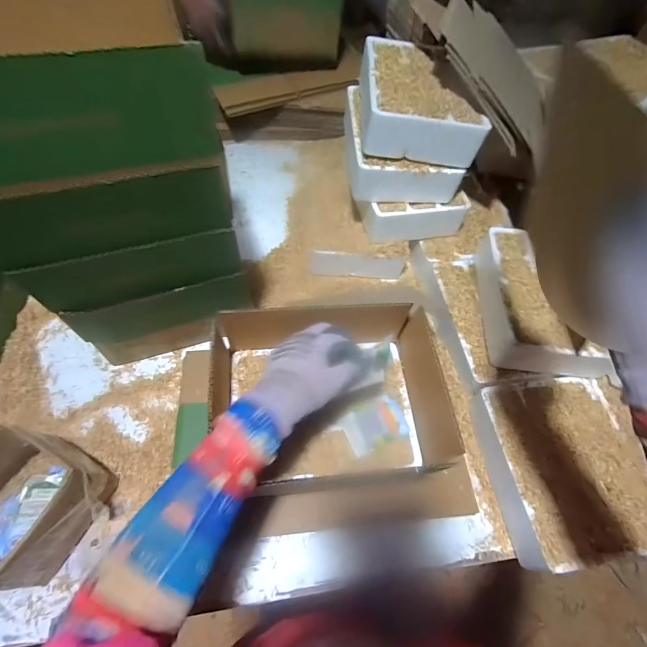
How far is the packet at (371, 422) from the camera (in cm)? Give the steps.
Edges: (346, 437), (402, 409)
Real size ≈ 8.4 cm
Apparent size = √((402 - 346)² + (437 - 409)²) = 63 px
Focal length ≈ 370 px
Depth = focal length · real size / apparent size = 370 · 8.4 / 63 = 49.3 cm
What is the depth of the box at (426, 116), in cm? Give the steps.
Edges: (361, 125), (491, 125)
Real size ≈ 22.4 cm
Apparent size = 491 - 361 = 130 px
Depth = focal length · real size / apparent size = 370 · 22.4 / 130 = 63.8 cm
